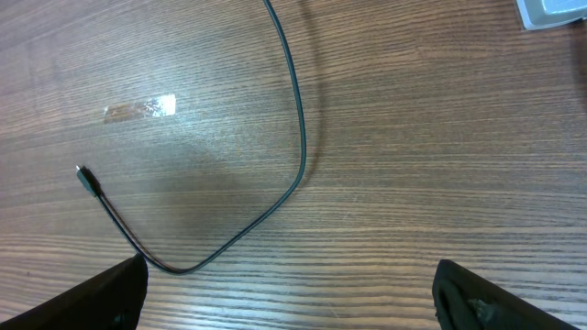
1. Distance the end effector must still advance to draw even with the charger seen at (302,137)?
158 millimetres
